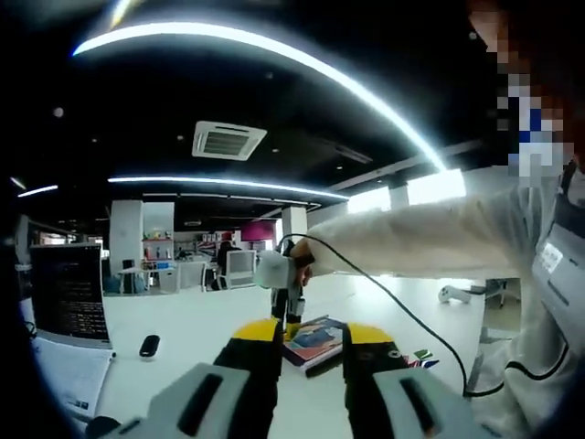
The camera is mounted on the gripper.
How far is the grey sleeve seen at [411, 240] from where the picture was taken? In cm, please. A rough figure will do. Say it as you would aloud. Twenty-three centimetres.
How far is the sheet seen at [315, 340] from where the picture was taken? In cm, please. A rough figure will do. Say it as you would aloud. Thirty-eight centimetres.
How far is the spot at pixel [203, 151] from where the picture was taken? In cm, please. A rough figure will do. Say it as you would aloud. Two hundred thirty-four centimetres.
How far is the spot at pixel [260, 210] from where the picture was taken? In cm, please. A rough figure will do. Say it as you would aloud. Five hundred fifty centimetres.
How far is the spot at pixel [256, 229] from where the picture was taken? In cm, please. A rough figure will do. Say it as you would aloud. Three hundred forty-five centimetres.
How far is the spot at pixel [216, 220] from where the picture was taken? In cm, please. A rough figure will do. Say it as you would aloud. Five hundred twenty-seven centimetres.
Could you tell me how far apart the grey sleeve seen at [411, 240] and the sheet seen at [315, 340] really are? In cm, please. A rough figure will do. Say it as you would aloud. Thirty centimetres.
